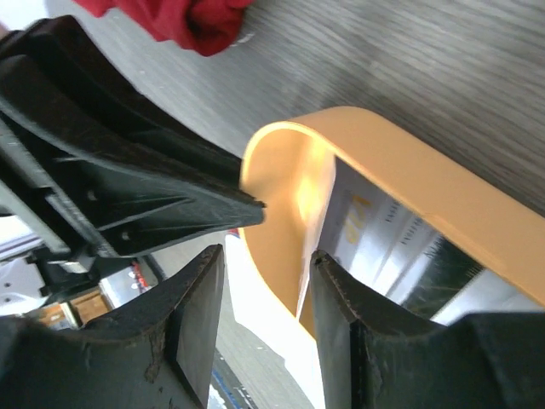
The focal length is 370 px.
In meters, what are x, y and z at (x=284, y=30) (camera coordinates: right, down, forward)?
(0.006, -0.085, 0.181)

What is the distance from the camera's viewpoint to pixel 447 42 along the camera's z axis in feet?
0.409

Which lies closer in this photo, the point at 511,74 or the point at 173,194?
the point at 511,74

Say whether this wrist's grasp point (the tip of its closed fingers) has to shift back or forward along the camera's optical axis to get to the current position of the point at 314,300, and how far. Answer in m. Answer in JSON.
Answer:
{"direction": "back", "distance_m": 0.023}

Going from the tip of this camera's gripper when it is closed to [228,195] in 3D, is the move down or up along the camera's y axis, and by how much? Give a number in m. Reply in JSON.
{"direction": "up", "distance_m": 0.024}

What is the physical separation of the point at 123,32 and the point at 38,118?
237mm

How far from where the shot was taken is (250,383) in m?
0.408

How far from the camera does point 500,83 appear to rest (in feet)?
0.383

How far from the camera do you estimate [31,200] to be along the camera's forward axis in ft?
0.527

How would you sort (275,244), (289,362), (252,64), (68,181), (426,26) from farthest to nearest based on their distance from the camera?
1. (289,362)
2. (252,64)
3. (275,244)
4. (68,181)
5. (426,26)

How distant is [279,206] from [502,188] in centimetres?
9.6

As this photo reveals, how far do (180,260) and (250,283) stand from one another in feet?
0.567

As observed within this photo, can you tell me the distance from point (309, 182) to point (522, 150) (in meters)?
0.088

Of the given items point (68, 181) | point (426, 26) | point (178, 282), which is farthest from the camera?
point (68, 181)

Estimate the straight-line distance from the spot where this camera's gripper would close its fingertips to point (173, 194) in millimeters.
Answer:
55

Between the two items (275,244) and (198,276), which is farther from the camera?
(275,244)

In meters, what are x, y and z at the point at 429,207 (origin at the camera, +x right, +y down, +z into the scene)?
(0.045, 0.001, 0.106)

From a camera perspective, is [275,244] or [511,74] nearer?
[511,74]

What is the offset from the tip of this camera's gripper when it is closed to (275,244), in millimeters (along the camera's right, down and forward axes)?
(4, 0, 39)

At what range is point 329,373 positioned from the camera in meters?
0.096

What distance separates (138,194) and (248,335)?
0.230 metres

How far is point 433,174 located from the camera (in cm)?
11.9

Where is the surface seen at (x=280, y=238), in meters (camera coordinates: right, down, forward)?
(0.004, 0.017, 0.189)

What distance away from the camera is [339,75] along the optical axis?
0.541 ft

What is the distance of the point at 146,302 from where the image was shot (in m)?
0.089

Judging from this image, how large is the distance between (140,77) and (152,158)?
0.700 feet

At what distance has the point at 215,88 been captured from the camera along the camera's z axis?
248 mm
